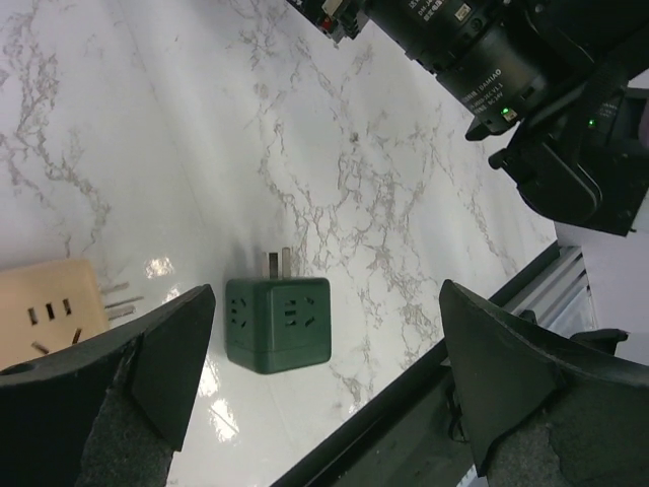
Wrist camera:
If a pointer moved straight across the picture from left to right, would it pass the beige socket block @ x=46, y=304 before the green plug cube @ x=279, y=325?
Answer: Yes
Which direction, right or left, would you tug the beige socket block @ x=46, y=304 to get it nearer the middle of the image?
Answer: Right
